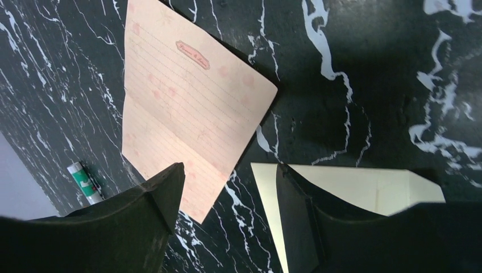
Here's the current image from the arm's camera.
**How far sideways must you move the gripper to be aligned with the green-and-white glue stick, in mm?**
268mm left

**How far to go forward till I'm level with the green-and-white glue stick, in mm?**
around 144mm

